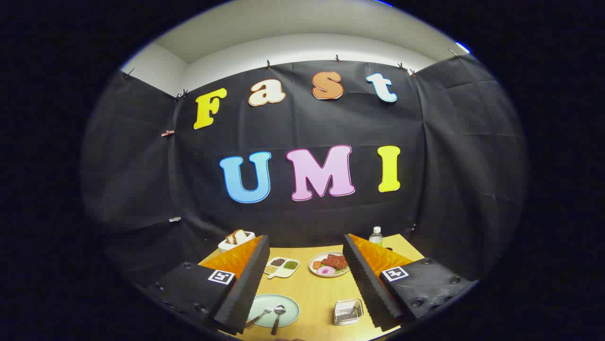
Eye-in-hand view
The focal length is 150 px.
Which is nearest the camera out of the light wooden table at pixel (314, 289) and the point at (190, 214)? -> light wooden table at pixel (314, 289)
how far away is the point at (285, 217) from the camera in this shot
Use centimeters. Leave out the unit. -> 88.0
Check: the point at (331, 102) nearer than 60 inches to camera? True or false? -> True
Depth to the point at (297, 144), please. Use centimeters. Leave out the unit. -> 84.0
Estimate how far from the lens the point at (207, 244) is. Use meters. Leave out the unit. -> 0.931
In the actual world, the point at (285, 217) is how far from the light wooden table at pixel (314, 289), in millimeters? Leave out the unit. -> 512
